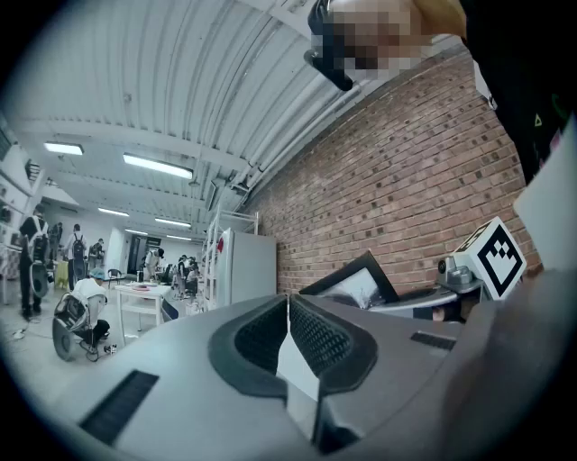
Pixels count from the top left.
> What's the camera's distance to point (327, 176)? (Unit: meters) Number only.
1.26
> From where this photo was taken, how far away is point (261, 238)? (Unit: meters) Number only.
1.53
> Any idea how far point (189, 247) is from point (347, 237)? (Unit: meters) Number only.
5.04
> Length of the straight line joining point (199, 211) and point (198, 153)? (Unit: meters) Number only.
2.48
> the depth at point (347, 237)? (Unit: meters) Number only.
0.98
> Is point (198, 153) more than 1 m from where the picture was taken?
yes
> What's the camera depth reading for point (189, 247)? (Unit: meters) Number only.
4.14
